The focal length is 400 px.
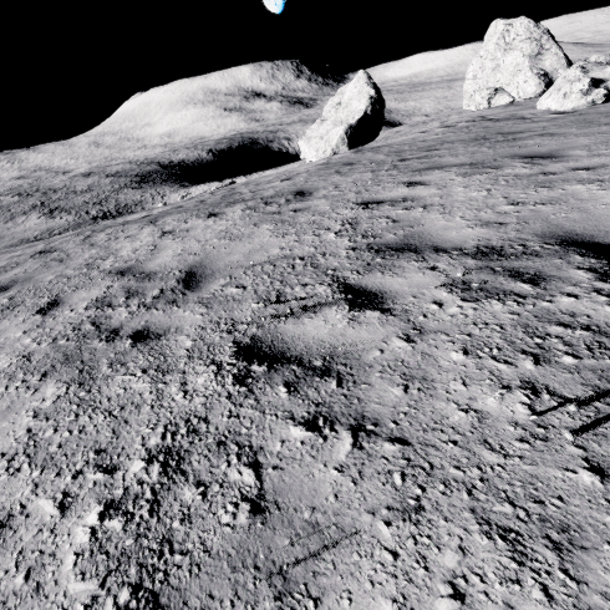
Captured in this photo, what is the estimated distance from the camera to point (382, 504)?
5.56 feet

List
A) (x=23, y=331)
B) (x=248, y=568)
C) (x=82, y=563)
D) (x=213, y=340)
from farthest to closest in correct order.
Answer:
(x=23, y=331) → (x=213, y=340) → (x=82, y=563) → (x=248, y=568)

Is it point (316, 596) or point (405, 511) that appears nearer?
point (316, 596)

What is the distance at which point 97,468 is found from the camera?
2.17 meters

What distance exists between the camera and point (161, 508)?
1.87 m

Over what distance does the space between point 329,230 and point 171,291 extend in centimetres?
225

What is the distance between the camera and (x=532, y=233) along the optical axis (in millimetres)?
3914

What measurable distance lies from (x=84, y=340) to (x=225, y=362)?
1803 mm

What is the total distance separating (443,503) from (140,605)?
47.0 inches

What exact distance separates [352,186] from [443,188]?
82.6 inches

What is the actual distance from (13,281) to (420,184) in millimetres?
7388

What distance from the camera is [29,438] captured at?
8.27ft

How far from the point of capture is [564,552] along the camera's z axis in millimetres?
1437

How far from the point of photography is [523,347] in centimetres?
242

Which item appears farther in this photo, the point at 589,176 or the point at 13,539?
the point at 589,176

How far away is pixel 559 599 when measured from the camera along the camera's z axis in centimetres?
132

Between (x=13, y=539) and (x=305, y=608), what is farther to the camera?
(x=13, y=539)

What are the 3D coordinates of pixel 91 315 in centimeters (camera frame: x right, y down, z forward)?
(-242, 11, 436)

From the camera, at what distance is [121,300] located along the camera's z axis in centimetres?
463

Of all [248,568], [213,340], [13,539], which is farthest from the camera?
[213,340]

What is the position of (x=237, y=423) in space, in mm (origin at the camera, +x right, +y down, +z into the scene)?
(-391, 663, 2286)

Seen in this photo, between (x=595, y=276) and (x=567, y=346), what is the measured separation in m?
0.97

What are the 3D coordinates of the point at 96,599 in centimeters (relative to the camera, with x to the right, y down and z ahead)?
(-80, 111, 155)
